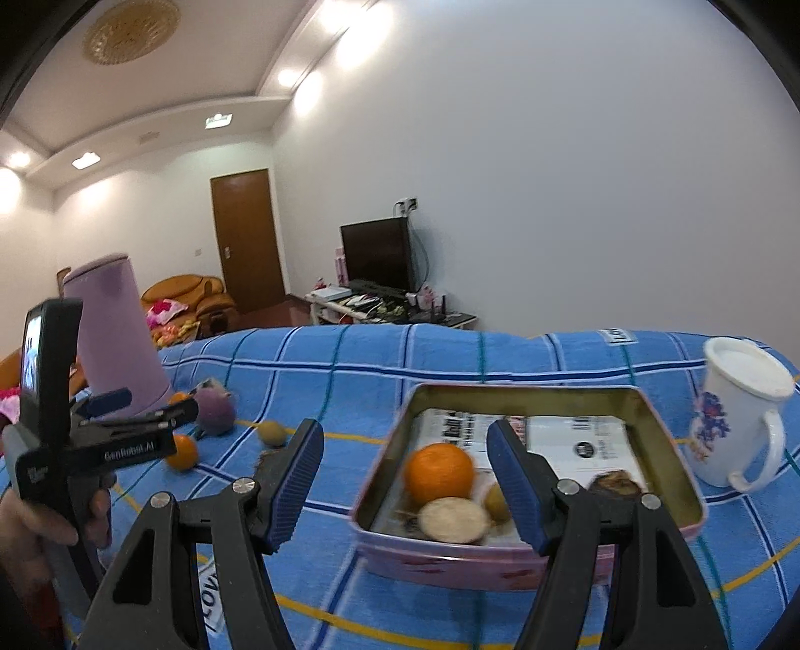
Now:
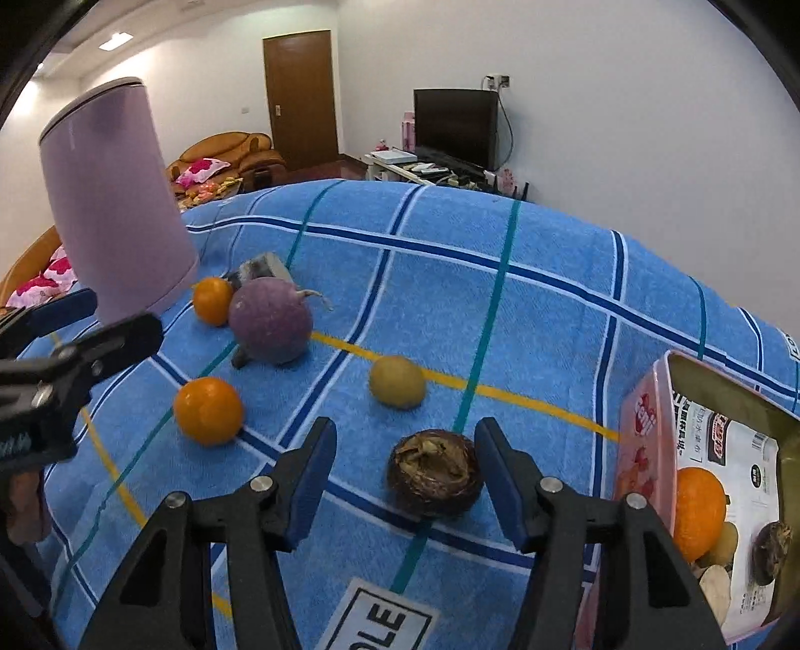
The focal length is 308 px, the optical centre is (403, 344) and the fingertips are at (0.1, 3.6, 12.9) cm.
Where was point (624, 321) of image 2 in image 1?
[411, 378]
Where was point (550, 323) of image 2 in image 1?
[361, 393]
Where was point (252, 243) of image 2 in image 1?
[204, 374]
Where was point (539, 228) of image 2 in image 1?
[355, 338]
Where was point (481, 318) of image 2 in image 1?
[322, 398]
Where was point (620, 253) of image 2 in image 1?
[406, 338]
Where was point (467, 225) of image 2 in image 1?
[315, 347]
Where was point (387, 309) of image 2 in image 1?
[275, 403]
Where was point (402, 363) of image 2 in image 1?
[274, 426]
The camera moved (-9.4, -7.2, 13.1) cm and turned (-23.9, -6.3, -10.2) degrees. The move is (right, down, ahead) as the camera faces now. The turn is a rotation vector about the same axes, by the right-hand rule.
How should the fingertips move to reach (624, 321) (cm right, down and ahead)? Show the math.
Same point in image 1: (411, 378)
Lens distortion: too large to triangulate
Depth by eye ≈ 15.7 cm
Right of the camera ≈ 14.0 cm
Down from the camera ≈ -1.5 cm
From the fingertips = (right, down, depth) - fingertips = (14.0, -1.5, 15.7) - (0.1, 3.6, 12.9) = (13.9, -5.1, 2.8) cm
Between the fingers? no
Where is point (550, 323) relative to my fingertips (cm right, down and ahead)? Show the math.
Same point in image 1: (361, 393)
Lens distortion: too large to triangulate
Depth by eye ≈ 17.1 cm
Right of the camera ≈ 8.9 cm
Down from the camera ≈ -1.3 cm
From the fingertips = (right, down, depth) - fingertips = (8.9, -1.3, 17.1) - (0.1, 3.6, 12.9) = (8.8, -4.9, 4.2) cm
Between the fingers? no
